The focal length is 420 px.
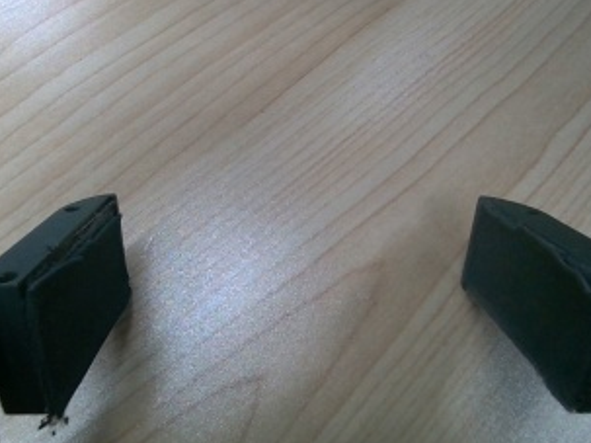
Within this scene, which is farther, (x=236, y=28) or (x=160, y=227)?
(x=236, y=28)

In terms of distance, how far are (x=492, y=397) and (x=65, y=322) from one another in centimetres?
8.8

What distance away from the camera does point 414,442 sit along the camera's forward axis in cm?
8.9

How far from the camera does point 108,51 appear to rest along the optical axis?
0.423 ft

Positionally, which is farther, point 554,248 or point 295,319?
point 295,319

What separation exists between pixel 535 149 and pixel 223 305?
3.86 inches

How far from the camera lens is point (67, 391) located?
0.067 m

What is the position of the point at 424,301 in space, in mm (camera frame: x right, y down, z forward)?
(30, 19, 103)

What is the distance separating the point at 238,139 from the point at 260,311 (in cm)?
4.9

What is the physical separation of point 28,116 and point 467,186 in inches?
4.91

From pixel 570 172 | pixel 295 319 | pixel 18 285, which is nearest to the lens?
pixel 18 285

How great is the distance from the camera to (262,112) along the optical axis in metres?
0.123

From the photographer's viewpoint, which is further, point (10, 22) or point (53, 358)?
point (10, 22)

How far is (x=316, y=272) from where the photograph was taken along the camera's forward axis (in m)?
0.104

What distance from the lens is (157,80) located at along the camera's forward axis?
0.125 m

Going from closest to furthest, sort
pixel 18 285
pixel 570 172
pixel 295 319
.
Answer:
pixel 18 285 < pixel 295 319 < pixel 570 172

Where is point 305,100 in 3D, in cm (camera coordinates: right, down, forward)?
(0.3, -3.6, 12.6)

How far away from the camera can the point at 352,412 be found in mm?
91

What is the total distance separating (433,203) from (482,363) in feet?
0.134

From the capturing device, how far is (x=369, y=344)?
0.097m

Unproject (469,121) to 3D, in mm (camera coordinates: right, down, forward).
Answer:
(51, -29, 127)

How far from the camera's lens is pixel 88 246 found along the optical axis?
72 mm

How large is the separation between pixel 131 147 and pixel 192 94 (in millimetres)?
24
